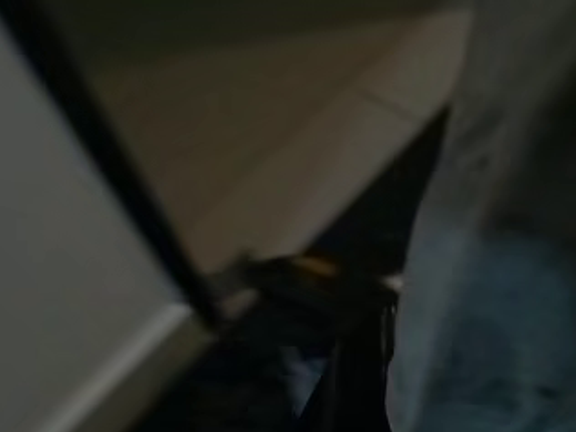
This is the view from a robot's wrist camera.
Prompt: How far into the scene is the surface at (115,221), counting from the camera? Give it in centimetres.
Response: The camera is 64.5 centimetres from the surface at (115,221).

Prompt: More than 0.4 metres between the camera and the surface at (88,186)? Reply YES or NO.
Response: YES

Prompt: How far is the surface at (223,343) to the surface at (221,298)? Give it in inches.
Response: 2.1 inches

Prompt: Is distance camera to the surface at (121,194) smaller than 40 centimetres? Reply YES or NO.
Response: NO

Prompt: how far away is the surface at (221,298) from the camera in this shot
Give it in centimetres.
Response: It's about 79.4 centimetres away.

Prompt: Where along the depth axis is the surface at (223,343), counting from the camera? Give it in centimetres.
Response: The surface at (223,343) sits about 76.2 centimetres away.

